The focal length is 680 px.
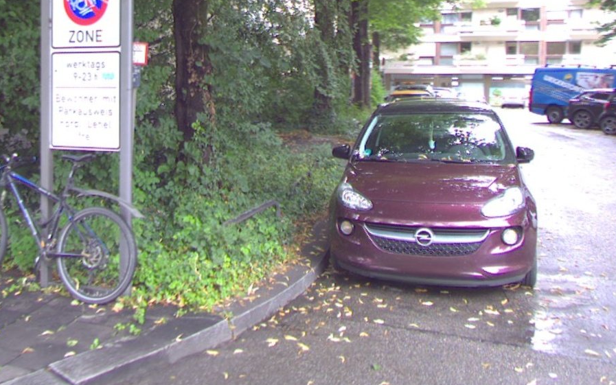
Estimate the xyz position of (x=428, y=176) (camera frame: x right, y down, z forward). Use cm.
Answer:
(98, -15, 598)

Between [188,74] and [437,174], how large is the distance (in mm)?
2951

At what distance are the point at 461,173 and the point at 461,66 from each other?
58.3 meters

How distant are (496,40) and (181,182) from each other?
2281 inches

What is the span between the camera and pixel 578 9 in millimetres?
59447

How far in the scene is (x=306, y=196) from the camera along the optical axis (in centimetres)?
870

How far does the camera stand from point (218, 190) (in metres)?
6.97

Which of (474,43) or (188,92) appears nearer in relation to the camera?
(188,92)

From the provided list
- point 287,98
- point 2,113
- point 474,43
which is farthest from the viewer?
point 474,43

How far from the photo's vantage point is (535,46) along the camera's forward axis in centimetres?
6468

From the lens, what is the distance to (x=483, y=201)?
226 inches

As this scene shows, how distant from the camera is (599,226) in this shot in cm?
852

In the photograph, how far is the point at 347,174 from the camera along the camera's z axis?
6.17 metres

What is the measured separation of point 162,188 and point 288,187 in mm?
1787

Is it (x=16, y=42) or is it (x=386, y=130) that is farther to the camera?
(x=386, y=130)

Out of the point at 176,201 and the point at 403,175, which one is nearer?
the point at 403,175

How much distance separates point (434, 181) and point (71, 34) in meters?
3.12

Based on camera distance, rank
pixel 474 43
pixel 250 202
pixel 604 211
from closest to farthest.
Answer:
pixel 250 202 < pixel 604 211 < pixel 474 43

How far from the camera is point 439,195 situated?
5786mm

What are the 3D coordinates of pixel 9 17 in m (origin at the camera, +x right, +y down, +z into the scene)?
(-2.76, -1.54, 5.87)

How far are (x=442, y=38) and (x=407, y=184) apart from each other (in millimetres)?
58851

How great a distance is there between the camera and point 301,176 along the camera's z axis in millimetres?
8924

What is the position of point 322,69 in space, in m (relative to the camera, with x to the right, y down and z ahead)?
(0.26, -2.17, 12.61)
